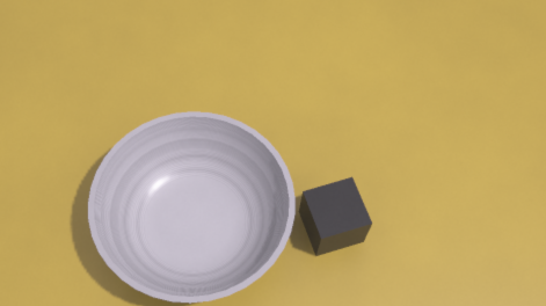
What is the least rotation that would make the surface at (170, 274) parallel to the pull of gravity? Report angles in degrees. 55
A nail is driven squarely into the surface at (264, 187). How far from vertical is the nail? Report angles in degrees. 51
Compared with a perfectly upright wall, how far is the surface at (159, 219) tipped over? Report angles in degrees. 90
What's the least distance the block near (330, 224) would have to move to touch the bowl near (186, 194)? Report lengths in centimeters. 0.6
